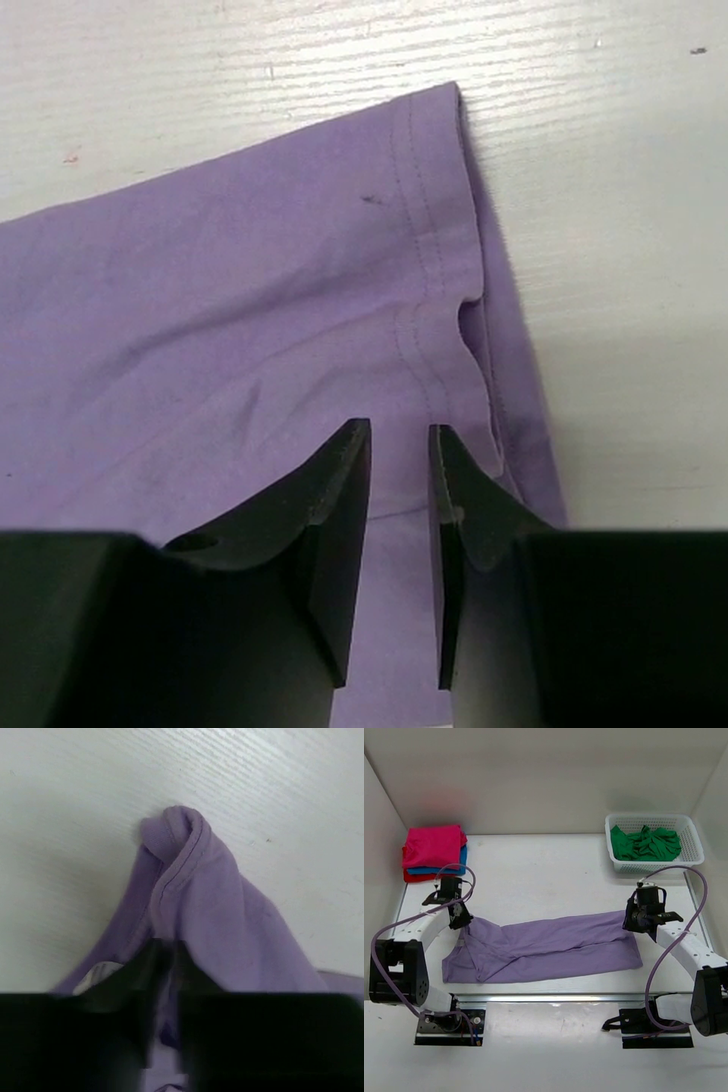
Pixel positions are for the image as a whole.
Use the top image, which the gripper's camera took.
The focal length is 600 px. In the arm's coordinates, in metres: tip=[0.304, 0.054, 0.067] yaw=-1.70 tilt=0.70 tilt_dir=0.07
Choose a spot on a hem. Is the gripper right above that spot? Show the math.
Hem: at (444, 273)
Where the gripper would land: (426, 393)
Gap right in the image ~ 0.005 m
Gap up in the image ~ 0.039 m
Image right, in the arm's axes = (cos(yaw), sin(yaw)) = (cos(-1.70), sin(-1.70)) = (-0.129, -0.992)
Image up, in the arm's axes = (-sin(yaw), cos(yaw)) = (0.992, -0.129)
Move = gap right * image right + gap up * image up = 0.005 * (-0.129, -0.992) + 0.039 * (0.992, -0.129) = (0.038, -0.010) m
Target = tip + move = (0.304, 0.054) + (0.038, -0.010) = (0.342, 0.044) m
Length of the move = sqrt(0.038**2 + (-0.010)**2) = 0.039 m
Lined up (within 0.02 m)? 0.039 >= 0.02, so no
